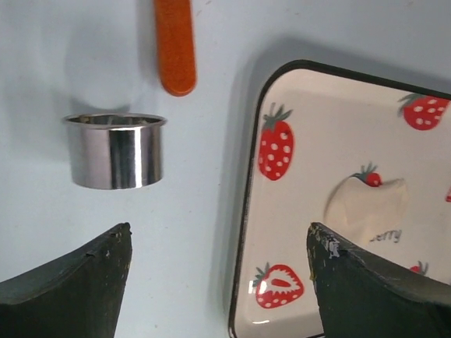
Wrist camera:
Prompt: Check the distance from my fingertips to the strawberry plate at (371, 146). [m] Leave out the unit.
Response: 0.252

Prompt: In this image, is the dough at (364, 210) less than 0.1 m from the tips of the fingers?
Response: no

